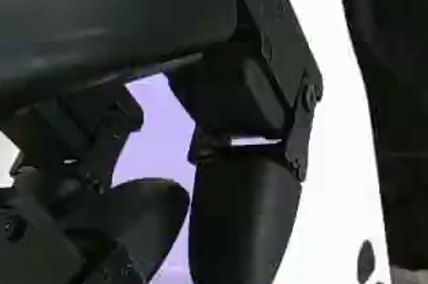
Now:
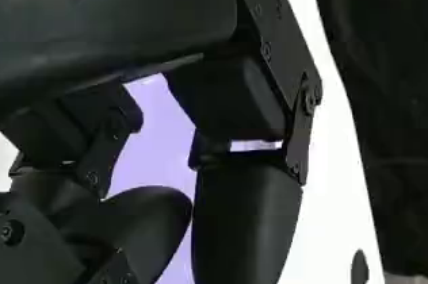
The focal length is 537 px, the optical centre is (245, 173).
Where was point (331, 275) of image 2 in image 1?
[337, 263]
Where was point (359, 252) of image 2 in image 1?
[367, 242]
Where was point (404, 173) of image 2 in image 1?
[415, 167]
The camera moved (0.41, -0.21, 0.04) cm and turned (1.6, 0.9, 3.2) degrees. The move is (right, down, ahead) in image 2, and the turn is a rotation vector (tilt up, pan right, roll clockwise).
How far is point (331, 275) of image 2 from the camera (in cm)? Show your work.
Same point in image 1: (337, 263)
Lens distortion: small
With the camera's turn undone = (337, 263) rotated by (-1.6, -0.9, -3.2) degrees = (334, 273)
Parallax in x = 334 - 331 = 3 px, too small to triangulate
Depth ~ 58.0 cm
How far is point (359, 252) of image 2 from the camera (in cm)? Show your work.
Same point in image 1: (367, 242)
Lens distortion: small
With the camera's turn undone = (367, 242) rotated by (-1.6, -0.9, -3.2) degrees = (363, 250)
Parallax in x = 363 - 359 = 4 px, too small to triangulate
Depth ~ 65.6 cm
